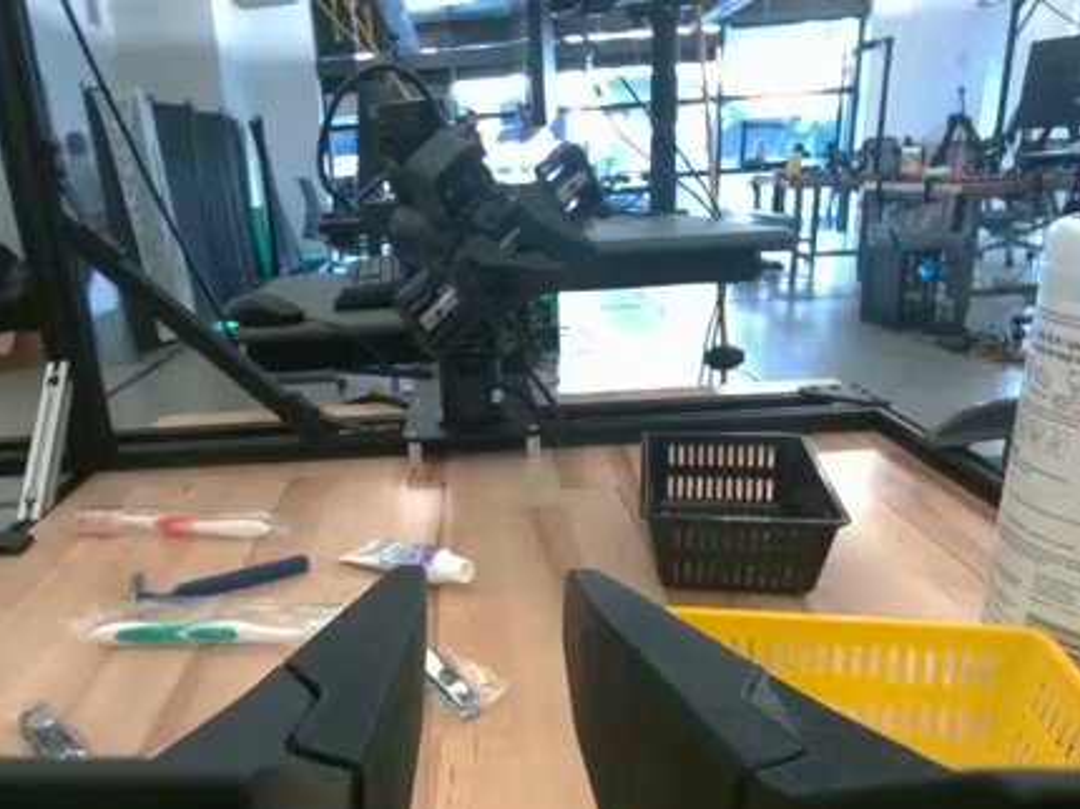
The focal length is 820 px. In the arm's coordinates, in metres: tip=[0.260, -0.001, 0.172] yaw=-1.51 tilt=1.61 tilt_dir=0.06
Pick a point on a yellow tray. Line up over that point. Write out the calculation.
Yellow tray: pixel (973, 692)
Spot straight below the gripper: below the picture
Offset right in the picture ≈ 0.202 m
Offset up in the picture ≈ 0.190 m
Picture right, in the arm's axes = (cos(yaw), sin(yaw)) = (cos(-1.51), sin(-1.51)) = (0.061, -0.998)
Picture up, in the arm's axes = (-sin(yaw), cos(yaw)) = (0.998, 0.061)
Move = offset right · picture right + offset up · picture up = 0.202 · (0.061, -0.998) + 0.190 · (0.998, 0.061) = (0.202, -0.190) m
Target = tip + move = (0.260, -0.001) + (0.202, -0.190) = (0.462, -0.191) m
Distance to move = √(0.202² + (-0.190)²) = 0.277 m
Lined up to begin with (within 0.02 m)? 0.277 ≥ 0.02, so no
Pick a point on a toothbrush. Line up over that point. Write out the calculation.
Toothbrush: pixel (124, 631)
Spot straight below the gripper: below the picture
Offset right in the picture ≈ -0.206 m
Offset up in the picture ≈ 0.322 m
Picture right, in the arm's axes = (cos(yaw), sin(yaw)) = (cos(-1.51), sin(-1.51)) = (0.061, -0.998)
Picture up, in the arm's axes = (-sin(yaw), cos(yaw)) = (0.998, 0.061)
Move = offset right · picture right + offset up · picture up = -0.206 · (0.061, -0.998) + 0.322 · (0.998, 0.061) = (0.309, 0.225) m
Target = tip + move = (0.260, -0.001) + (0.309, 0.225) = (0.569, 0.224) m
Distance to move = √(0.309² + 0.225²) = 0.382 m
Lined up to begin with (within 0.02 m)? 0.382 ≥ 0.02, so no
